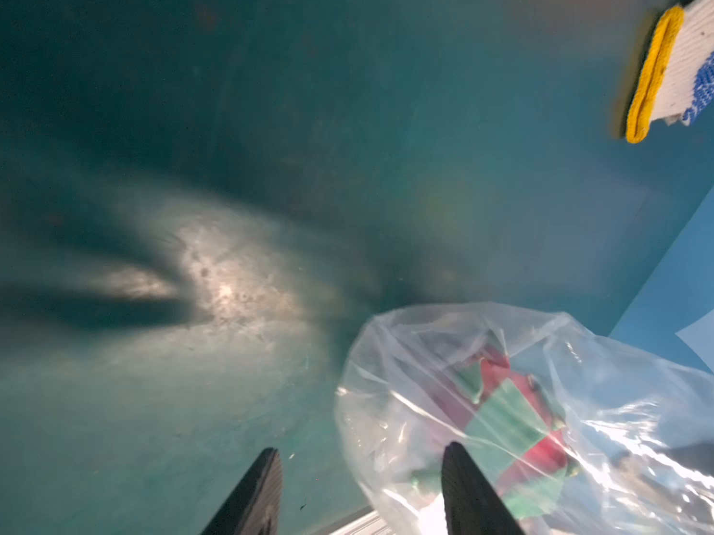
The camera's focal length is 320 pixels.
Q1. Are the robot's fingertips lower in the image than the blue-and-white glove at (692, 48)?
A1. Yes.

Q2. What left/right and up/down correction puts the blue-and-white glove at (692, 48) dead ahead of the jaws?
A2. 20.4 cm right and 10.9 cm up.

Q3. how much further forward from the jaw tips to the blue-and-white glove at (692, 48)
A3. Roughly 17.0 cm.

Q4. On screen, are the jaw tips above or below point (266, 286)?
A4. Below.

